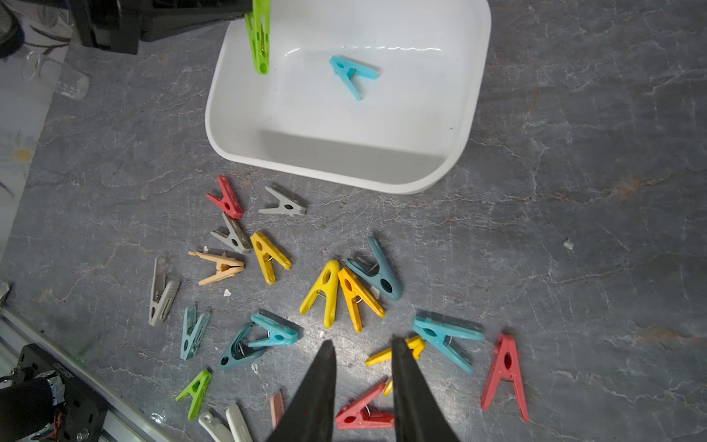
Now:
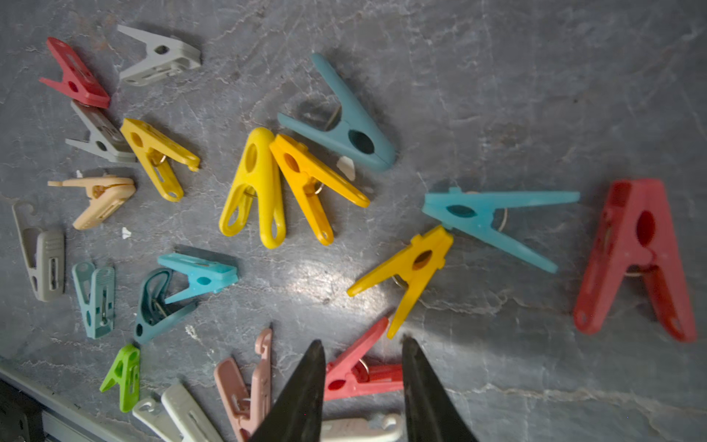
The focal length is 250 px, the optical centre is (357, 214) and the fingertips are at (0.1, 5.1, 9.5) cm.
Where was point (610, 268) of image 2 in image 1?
[493, 377]
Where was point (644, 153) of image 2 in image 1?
[514, 322]
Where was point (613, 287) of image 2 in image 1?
[494, 387]
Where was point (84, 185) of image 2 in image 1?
[216, 261]
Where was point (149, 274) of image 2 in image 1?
[243, 325]
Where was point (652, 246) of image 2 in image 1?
[510, 370]
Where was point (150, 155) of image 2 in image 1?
[264, 255]
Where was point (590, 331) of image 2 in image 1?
[485, 408]
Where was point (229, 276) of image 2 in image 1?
[294, 337]
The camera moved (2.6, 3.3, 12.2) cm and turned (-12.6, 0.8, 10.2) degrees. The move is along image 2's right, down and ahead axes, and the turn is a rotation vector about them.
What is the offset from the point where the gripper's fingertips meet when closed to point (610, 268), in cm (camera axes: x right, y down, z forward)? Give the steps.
In image 1: (493, 377)
Lens distortion: small
Corrected for the turn = (493, 377) rotated by (12.6, -0.8, -10.2) degrees = (495, 284)
Shift in x = 495 - 610 = -115 px
Pixels from centre = 495 - 357 = 138 px
Depth = (focal length · move right - pixels from centre · move ahead) / shift = (250 · 2.6 - 138 · 12.2) / (-115) = (650 - 1683.6) / (-115) = -1033.6 / (-115) = 9.0 cm
Right of the camera = (x - centre x) · depth / focal length = (610 - 357) · 9.0 / 250 = 9.1 cm
Down from the camera = (y - centre y) · depth / focal length = (268 - 214) · 9.0 / 250 = 1.9 cm
From the fingertips = (right, down, depth) - fingertips = (9.1, 1.9, 9.0) - (0.1, 5.1, 9.5) = (9.0, -3.2, -0.5) cm
Is that point where the fingertips would close? no
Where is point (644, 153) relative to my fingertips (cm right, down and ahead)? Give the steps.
In image 1: (514, 322)
Lens distortion: small
Corrected for the turn = (514, 322) rotated by (12.6, -0.8, -10.2) degrees = (512, 235)
Shift in x = 512 - 644 = -132 px
Pixels from centre = 512 - 357 = 155 px
Depth = (focal length · move right - pixels from centre · move ahead) / shift = (250 · 2.6 - 155 · 12.2) / (-132) = (650 - 1891) / (-132) = -1241 / (-132) = 9.4 cm
Right of the camera = (x - centre x) · depth / focal length = (644 - 357) · 9.4 / 250 = 10.8 cm
Down from the camera = (y - centre y) · depth / focal length = (153 - 214) · 9.4 / 250 = -2.3 cm
From the fingertips = (right, down, depth) - fingertips = (10.8, -2.3, 9.4) - (0.1, 5.1, 9.5) = (10.7, -7.4, -0.1) cm
Is that point where the fingertips would close? no
